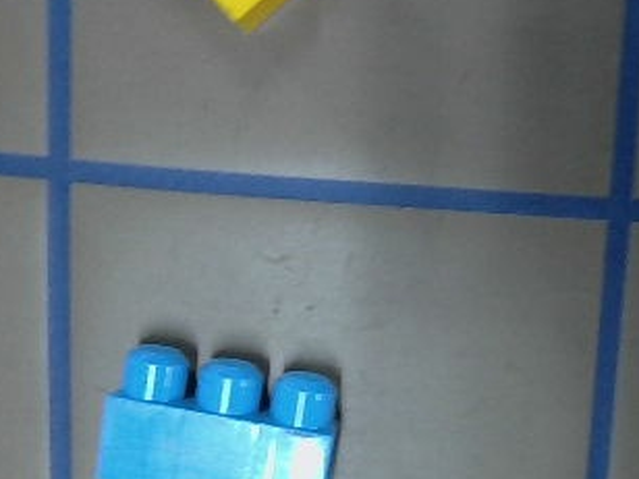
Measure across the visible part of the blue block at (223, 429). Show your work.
Actual size ≈ 9.6 cm
Edges: (104, 409), (332, 449)
Apparent size = √((332 - 104)² + (449 - 409)²) = 231 px
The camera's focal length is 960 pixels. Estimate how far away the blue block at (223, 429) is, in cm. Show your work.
Depth = focal length × actual size / apparent size = 960 × 9.6 / 231 = 39.9 cm
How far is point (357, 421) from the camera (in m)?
0.430
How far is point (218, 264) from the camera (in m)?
0.419
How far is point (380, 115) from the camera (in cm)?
40.9
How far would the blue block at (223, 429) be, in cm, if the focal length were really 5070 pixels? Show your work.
Depth = focal length × actual size / apparent size = 5070 × 9.6 / 231 = 210.7 cm
